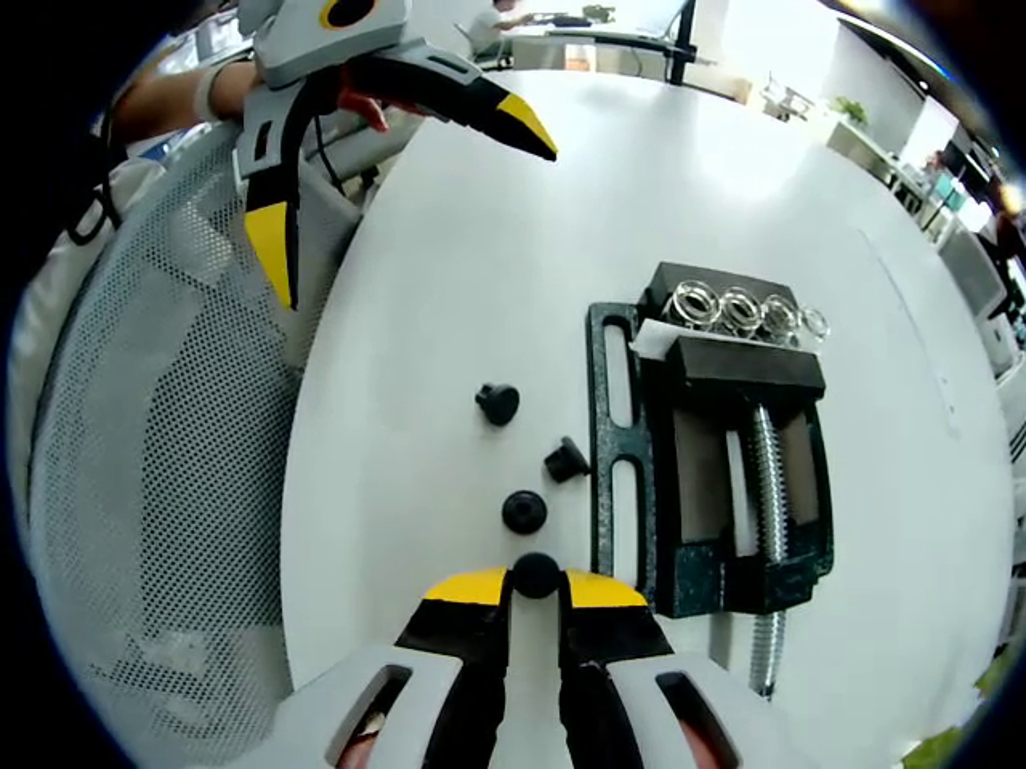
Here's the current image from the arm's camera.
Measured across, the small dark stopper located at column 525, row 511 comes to 18 mm.
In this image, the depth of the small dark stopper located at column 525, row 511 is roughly 135 mm.
